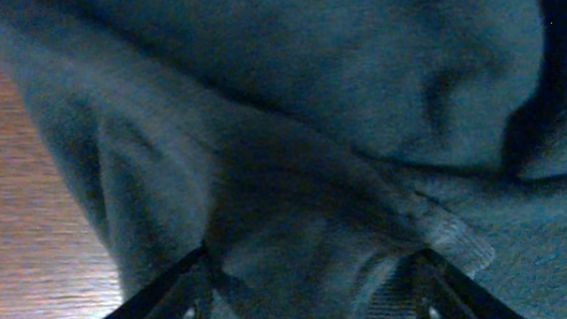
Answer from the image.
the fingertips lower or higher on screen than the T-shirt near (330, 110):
lower
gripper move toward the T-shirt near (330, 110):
right by 0.5cm; up by 3.7cm; forward by 2.1cm
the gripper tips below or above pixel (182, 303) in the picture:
above
